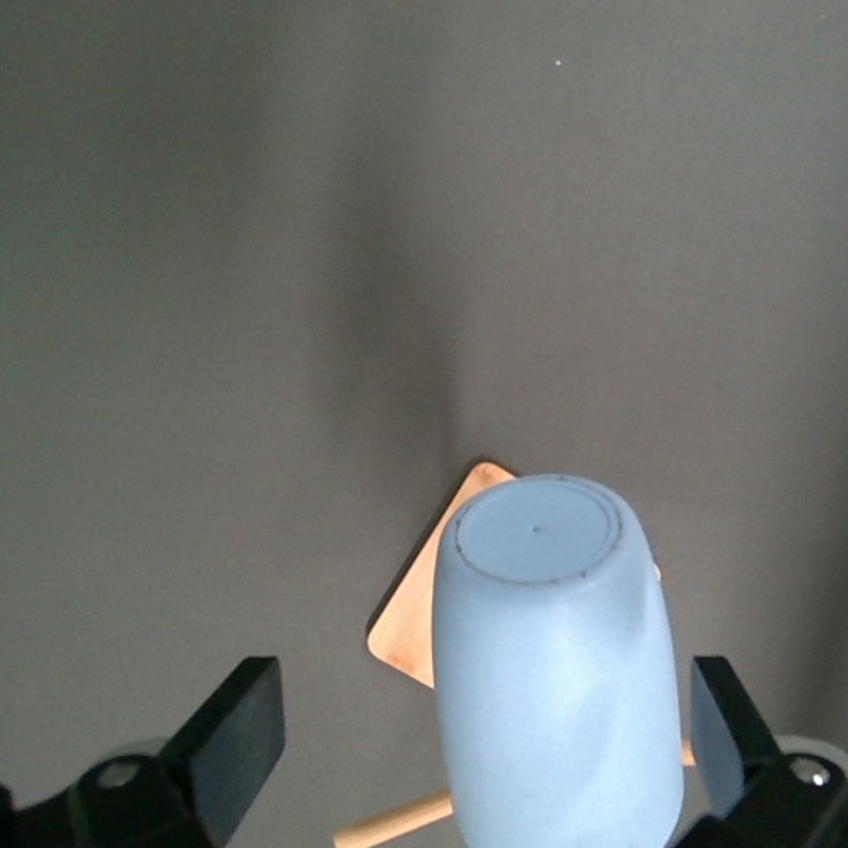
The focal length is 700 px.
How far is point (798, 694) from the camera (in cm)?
54.3
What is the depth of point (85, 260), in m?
0.460
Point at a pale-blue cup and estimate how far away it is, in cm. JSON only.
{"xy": [555, 679], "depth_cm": 16.5}
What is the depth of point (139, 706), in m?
0.484
